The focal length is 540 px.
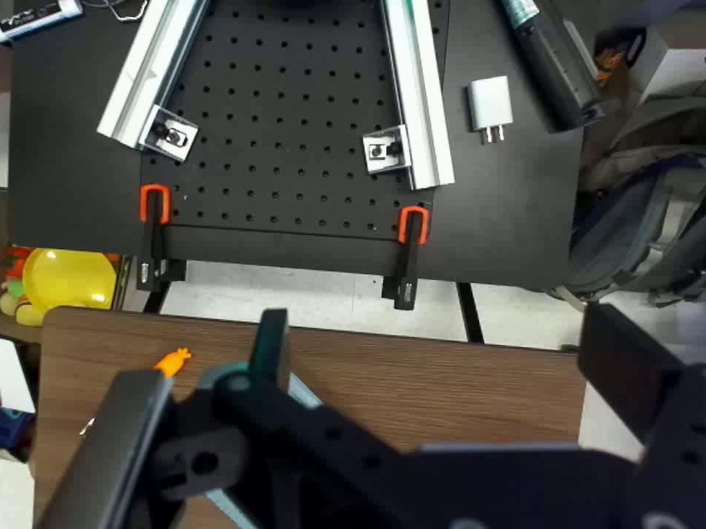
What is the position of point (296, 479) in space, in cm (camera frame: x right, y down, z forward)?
(-1.0, 3.7, 9.3)

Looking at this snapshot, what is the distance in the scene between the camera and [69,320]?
60.6 cm

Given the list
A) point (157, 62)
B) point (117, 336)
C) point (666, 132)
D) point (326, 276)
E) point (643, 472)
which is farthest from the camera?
point (326, 276)

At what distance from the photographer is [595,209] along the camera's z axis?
109.0 centimetres

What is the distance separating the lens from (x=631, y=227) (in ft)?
3.364

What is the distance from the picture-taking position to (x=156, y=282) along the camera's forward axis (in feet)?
1.860

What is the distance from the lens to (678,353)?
1357 mm

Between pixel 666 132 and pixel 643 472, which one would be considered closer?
pixel 643 472

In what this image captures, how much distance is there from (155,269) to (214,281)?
0.755 m

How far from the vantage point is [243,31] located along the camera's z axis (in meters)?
0.567

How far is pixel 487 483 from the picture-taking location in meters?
0.086

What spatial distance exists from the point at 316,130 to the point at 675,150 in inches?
29.81

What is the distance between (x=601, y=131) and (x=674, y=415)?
1.114 metres

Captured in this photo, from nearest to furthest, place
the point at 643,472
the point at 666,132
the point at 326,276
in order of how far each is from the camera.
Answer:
the point at 643,472 → the point at 666,132 → the point at 326,276

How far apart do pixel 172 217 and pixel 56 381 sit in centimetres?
23.8

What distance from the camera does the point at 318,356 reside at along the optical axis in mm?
626

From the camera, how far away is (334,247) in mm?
596

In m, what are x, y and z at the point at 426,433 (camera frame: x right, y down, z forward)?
(0.087, 0.201, 0.640)

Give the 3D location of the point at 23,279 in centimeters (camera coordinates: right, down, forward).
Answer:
(-66.7, 3.1, 108.2)

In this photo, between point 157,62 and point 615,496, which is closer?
point 615,496

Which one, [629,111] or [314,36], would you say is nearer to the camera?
[314,36]

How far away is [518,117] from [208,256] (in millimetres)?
374

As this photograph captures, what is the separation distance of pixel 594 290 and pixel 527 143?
24.04 inches
